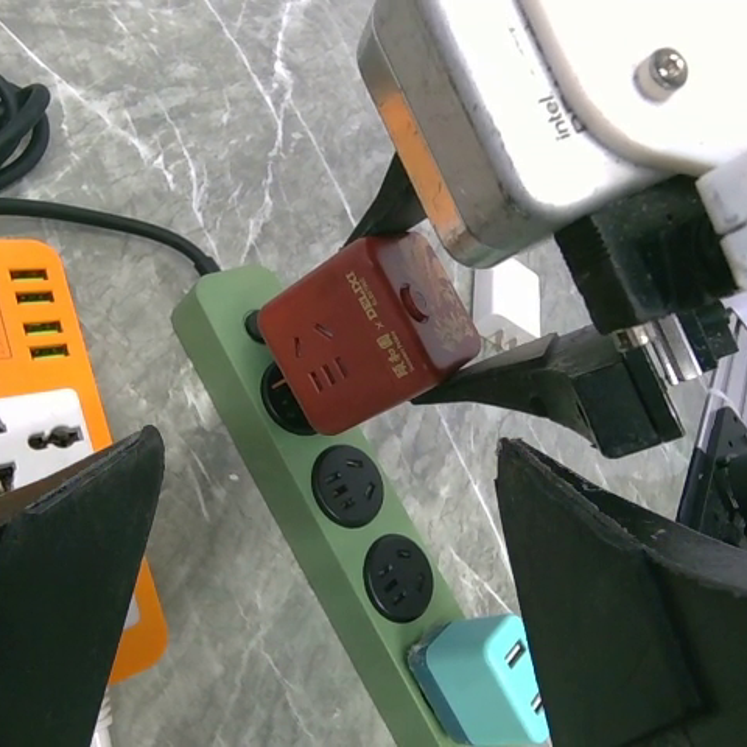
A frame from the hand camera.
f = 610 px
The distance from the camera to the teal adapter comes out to 215 mm.
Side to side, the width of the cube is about 74 mm.
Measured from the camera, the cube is 206 mm away.
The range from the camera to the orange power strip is 204 mm.
